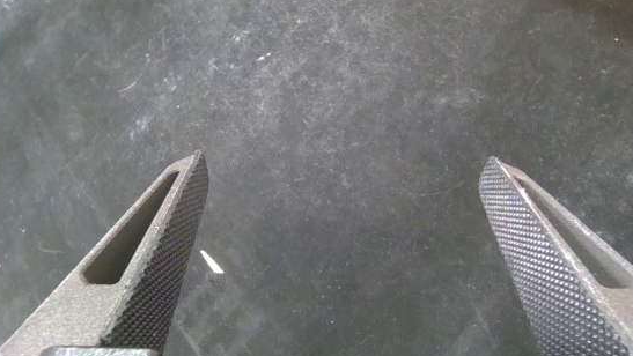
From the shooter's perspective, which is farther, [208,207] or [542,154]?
[208,207]

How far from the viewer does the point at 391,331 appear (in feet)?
0.63

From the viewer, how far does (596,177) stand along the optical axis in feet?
0.60

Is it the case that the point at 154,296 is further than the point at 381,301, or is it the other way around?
the point at 381,301

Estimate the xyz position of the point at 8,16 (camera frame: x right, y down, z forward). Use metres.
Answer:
(-0.340, -0.178, 0.413)

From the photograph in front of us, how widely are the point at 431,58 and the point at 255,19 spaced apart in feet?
0.45

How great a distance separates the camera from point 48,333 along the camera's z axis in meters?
0.07

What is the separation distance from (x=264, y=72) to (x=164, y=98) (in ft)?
0.28

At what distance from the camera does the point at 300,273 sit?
21.8 centimetres

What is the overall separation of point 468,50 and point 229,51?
168mm

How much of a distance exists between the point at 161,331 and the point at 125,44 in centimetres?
31.2

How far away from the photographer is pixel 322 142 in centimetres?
23.7

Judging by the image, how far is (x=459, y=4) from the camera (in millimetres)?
231

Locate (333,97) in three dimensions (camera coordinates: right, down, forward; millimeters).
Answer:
(11, -52, 243)

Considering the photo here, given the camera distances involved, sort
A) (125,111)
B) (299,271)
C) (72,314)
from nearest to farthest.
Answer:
(72,314)
(299,271)
(125,111)

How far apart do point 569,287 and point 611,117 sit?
147 mm

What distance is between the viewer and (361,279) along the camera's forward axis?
8.09 inches

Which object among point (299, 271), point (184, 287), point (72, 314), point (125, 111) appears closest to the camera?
point (72, 314)

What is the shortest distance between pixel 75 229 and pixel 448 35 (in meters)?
0.30

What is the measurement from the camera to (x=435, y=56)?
0.746 feet

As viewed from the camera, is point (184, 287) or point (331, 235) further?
point (184, 287)

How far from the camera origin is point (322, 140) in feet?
0.78

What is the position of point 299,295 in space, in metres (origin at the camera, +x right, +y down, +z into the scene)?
(-0.010, 0.068, 0.215)
